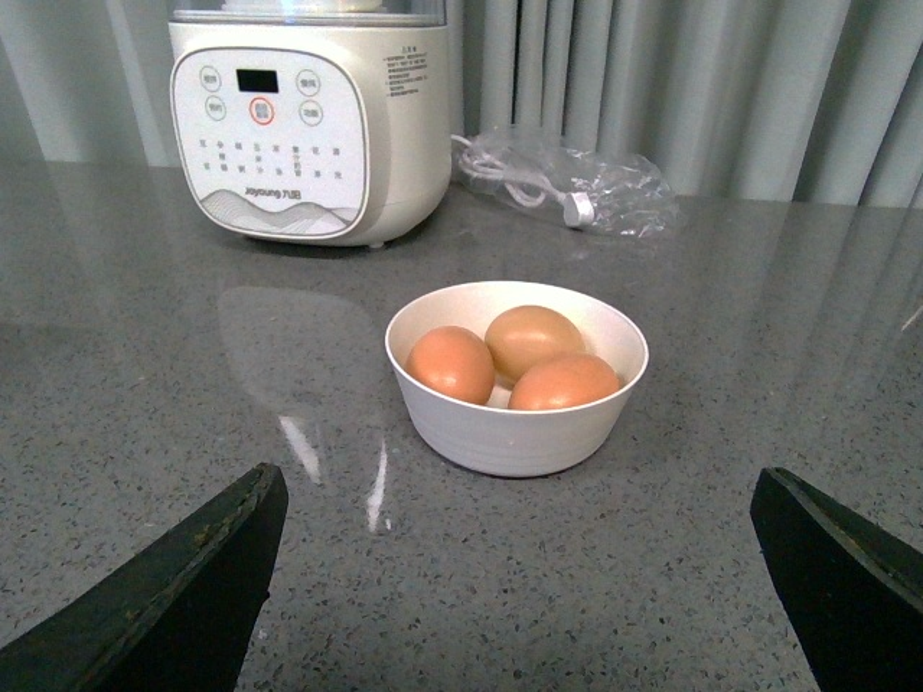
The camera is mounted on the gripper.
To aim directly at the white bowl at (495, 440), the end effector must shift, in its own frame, down.
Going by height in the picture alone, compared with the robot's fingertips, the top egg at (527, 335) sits higher.
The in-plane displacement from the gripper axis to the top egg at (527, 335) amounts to 0.9 in to the right and 2.4 in down.
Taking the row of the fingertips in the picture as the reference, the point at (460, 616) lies below it.
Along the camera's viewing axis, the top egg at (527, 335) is 11.0 in out.
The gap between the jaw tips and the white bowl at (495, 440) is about 5.0 in.
